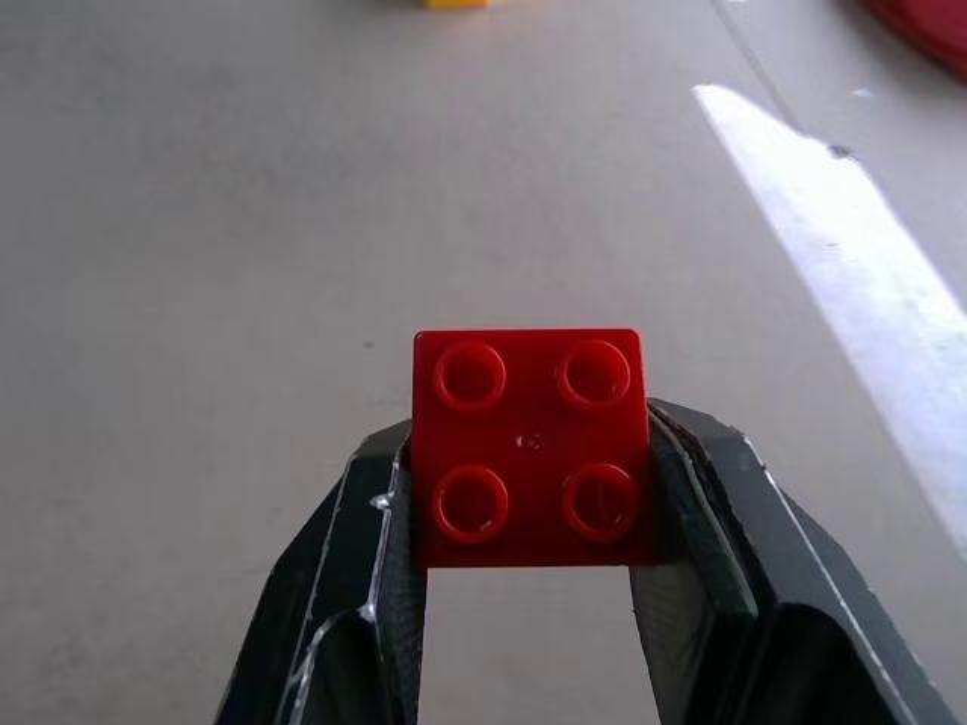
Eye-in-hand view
(1) Not the length, the width: how wide is the red cube near (x=532, y=456)? I need it in inches. Just the number.
Solution: 1.2
(2) Depth to the red cube near (x=532, y=456), please. I need it in inches. Just the number.
Solution: 3.0
